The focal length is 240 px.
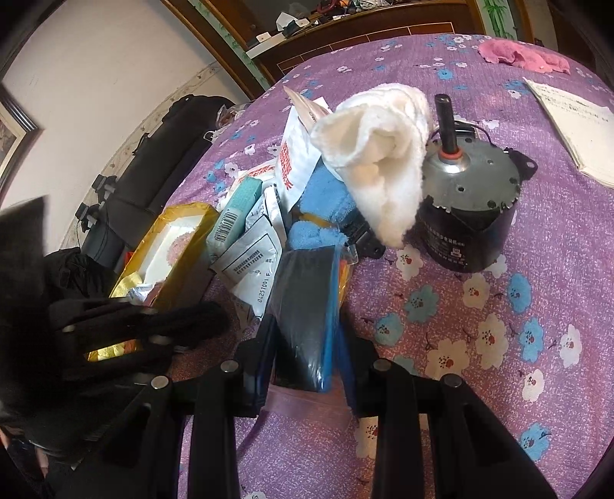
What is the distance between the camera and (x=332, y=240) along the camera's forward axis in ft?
0.438

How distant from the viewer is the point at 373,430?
0.297 ft

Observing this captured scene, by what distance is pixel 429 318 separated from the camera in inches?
4.34

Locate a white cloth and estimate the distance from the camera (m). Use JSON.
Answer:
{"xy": [380, 153], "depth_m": 0.062}

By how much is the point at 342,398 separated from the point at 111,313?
149 millimetres

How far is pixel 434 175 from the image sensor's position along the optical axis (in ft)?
0.295

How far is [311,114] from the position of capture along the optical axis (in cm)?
13.2

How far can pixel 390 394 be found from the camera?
62mm

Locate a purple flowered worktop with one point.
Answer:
[537, 268]

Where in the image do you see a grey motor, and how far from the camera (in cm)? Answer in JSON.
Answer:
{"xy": [468, 207], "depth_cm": 7.5}

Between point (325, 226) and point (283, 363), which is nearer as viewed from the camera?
point (283, 363)

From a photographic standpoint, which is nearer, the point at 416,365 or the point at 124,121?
the point at 416,365

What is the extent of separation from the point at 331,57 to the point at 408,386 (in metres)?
0.656

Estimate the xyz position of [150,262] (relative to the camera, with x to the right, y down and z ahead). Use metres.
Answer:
(-0.243, 0.007, 0.311)

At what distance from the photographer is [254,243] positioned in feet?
0.508

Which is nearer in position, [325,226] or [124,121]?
[325,226]

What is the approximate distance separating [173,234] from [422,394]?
35.6cm

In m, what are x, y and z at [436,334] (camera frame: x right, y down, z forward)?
(0.068, 0.039, 0.104)

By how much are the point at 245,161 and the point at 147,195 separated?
1003 mm

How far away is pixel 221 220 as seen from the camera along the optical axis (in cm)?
17.5
